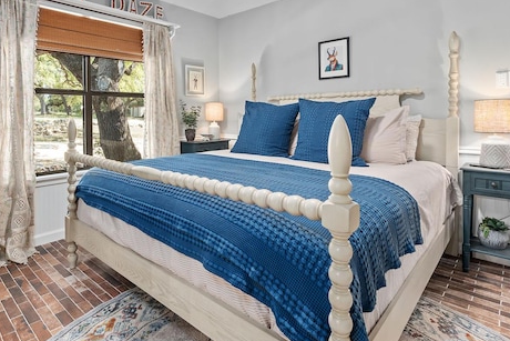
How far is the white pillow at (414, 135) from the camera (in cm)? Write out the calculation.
Edges: (415, 114), (407, 162)
Real size ~ 38.3 cm
Size in pixels = sqrt((415 - 407)**2 + (162 - 114)**2) = 49 px
Focal length ~ 330 px
Distance = focal length * real size / size in pixels = 330 * 38.3 / 49 = 257.9 cm
